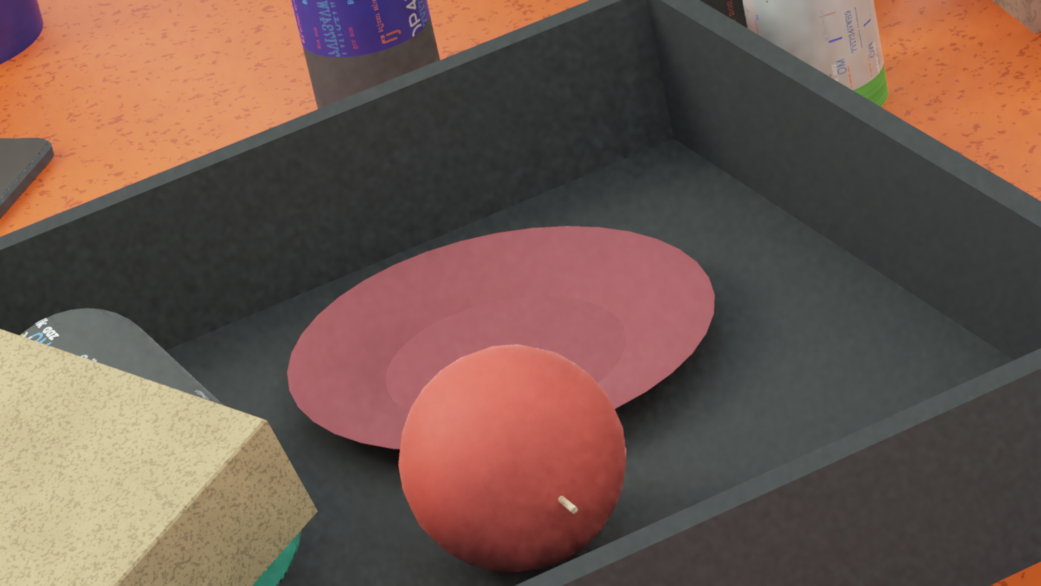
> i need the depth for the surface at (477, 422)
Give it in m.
1.48 m
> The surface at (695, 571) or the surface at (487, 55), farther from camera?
the surface at (487, 55)
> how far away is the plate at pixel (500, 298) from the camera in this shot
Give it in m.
1.70 m
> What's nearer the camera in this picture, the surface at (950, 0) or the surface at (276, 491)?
the surface at (276, 491)
